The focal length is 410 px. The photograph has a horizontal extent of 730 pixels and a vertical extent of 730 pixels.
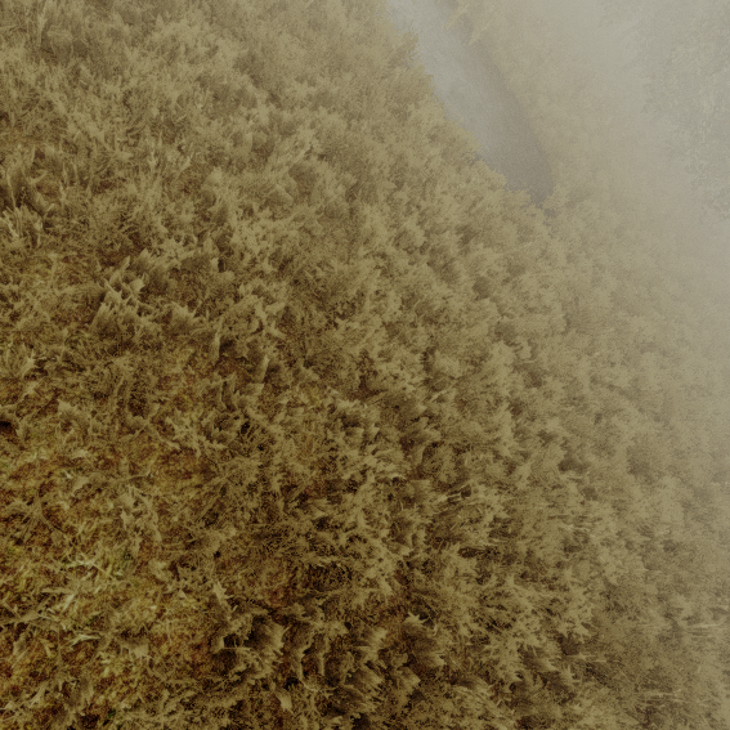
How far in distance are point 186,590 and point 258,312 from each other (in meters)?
2.15

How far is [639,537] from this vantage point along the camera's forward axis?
6282 millimetres

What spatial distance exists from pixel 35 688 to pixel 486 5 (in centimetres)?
1630

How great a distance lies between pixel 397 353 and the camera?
4.41 meters

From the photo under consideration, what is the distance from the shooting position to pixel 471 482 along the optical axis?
14.9 ft

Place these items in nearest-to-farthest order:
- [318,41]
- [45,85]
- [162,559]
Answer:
[162,559]
[45,85]
[318,41]

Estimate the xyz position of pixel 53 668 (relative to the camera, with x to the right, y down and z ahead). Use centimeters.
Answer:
(-183, 178, 240)

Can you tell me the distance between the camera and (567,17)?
19.3 metres

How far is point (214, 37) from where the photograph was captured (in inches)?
183

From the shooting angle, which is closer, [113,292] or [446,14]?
[113,292]

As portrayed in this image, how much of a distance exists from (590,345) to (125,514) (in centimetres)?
800

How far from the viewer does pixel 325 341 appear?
3.77m

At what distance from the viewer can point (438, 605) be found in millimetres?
3920

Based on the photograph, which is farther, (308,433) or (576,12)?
(576,12)

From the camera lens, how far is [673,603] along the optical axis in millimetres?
6180

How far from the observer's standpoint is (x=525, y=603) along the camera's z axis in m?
4.01

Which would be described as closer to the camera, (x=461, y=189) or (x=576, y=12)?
(x=461, y=189)

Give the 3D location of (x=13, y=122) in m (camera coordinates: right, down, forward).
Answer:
(-2.78, -1.91, 3.14)

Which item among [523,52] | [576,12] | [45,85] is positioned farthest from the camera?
[576,12]

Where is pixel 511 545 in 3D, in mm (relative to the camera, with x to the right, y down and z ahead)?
(1634, 2010, 4701)

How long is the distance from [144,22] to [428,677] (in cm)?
738

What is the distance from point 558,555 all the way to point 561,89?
579 inches

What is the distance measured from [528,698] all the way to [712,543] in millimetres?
5659
